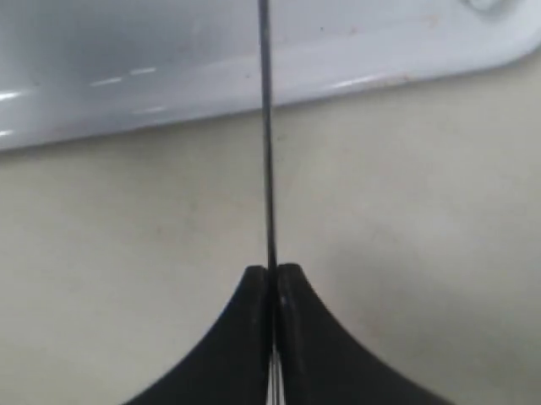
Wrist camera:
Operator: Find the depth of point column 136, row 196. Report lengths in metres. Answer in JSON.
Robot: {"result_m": 0.171}
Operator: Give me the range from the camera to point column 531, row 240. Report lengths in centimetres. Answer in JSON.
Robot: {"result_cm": 17.6}
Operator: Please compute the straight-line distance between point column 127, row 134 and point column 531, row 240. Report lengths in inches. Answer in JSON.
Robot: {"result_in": 6.8}
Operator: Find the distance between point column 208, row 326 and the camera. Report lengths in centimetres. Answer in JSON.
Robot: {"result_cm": 18.5}
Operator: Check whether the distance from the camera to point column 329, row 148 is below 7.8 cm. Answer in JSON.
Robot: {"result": false}
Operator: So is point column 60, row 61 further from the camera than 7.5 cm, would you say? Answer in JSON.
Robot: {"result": true}
